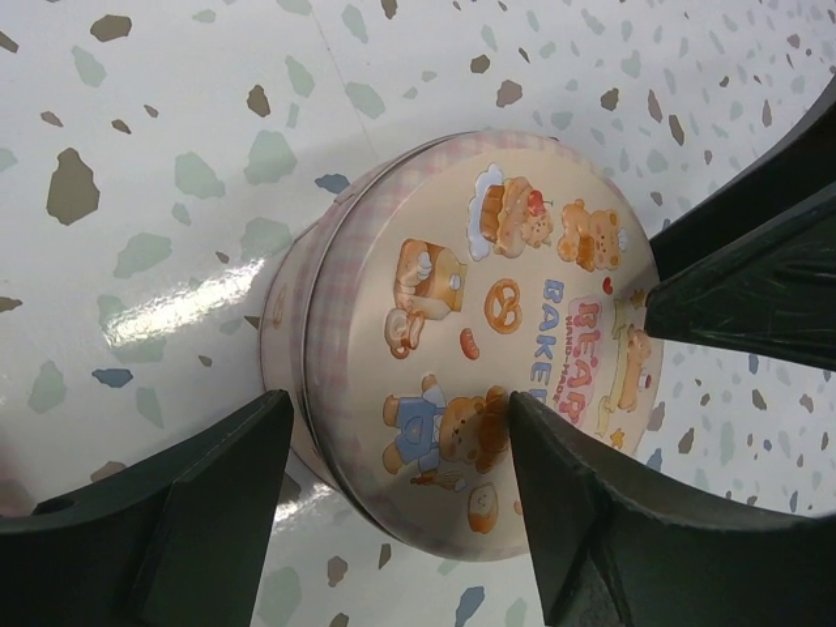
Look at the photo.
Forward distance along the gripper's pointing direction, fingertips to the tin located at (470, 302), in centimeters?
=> 1.7 centimetres.
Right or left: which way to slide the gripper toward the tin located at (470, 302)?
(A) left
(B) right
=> B
